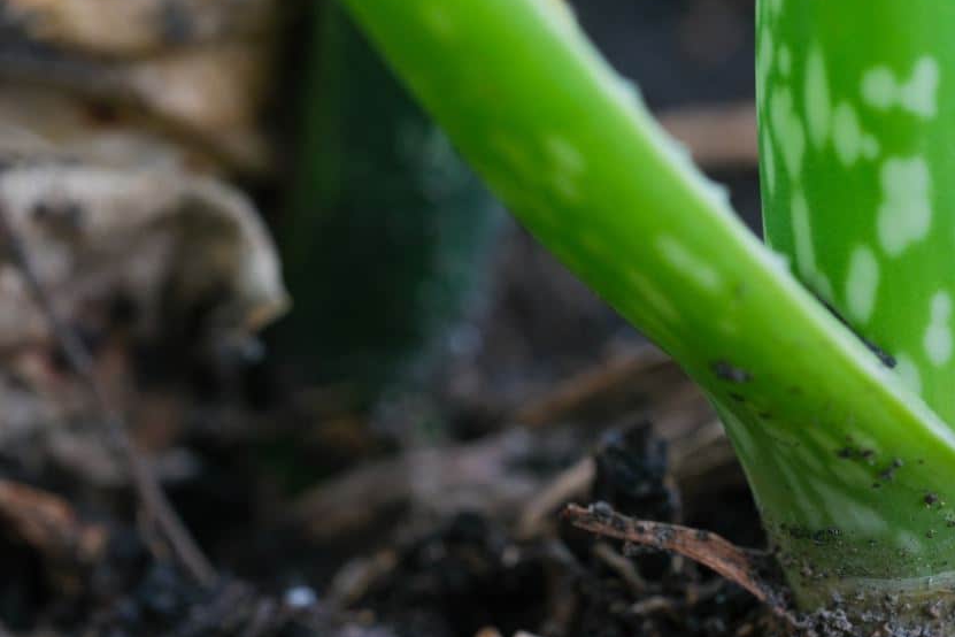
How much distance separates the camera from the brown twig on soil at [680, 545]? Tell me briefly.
Approximately 20.0 centimetres.

